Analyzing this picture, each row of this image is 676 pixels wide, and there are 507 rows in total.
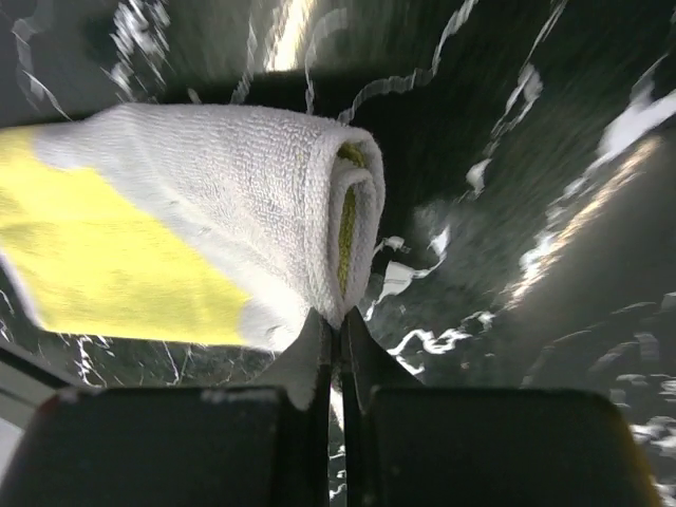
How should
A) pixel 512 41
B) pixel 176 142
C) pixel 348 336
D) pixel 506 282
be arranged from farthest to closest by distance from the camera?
pixel 506 282, pixel 176 142, pixel 512 41, pixel 348 336

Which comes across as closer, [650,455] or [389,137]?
[389,137]

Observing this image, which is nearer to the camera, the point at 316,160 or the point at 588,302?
the point at 316,160

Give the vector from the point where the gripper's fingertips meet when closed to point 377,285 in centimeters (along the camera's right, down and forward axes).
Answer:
(1.9, -0.6, 5.5)

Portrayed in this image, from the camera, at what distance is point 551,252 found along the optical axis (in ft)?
0.553

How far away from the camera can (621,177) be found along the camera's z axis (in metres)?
0.146

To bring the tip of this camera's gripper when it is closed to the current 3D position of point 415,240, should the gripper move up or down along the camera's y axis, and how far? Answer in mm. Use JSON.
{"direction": "up", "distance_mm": 27}

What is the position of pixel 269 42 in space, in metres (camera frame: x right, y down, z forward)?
(-0.028, -0.082, 0.156)

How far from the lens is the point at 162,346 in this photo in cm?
28.9

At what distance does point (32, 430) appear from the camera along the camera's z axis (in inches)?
1.29

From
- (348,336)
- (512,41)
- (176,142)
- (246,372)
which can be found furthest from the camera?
(246,372)

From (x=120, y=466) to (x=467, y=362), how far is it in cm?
20.5

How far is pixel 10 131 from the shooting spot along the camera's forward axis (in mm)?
206

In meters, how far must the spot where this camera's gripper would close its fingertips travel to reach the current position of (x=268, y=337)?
0.085

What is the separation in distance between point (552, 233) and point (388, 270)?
7.2 cm

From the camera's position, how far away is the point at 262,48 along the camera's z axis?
0.158 metres

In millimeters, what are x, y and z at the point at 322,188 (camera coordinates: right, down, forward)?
(-6, -20, 120)

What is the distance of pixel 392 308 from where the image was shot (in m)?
0.209

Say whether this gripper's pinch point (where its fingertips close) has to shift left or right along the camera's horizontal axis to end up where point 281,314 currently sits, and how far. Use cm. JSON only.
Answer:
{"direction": "left", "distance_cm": 2.9}

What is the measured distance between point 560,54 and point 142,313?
236 mm

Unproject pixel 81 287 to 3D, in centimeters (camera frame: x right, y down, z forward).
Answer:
(-15.3, 1.8, 24.2)

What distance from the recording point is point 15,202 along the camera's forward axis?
0.219 meters

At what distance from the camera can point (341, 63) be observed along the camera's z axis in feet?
0.502

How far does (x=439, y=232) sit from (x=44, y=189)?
0.642ft

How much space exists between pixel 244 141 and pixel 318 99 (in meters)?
0.043

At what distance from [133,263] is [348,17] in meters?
0.165

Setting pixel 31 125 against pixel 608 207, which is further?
pixel 31 125
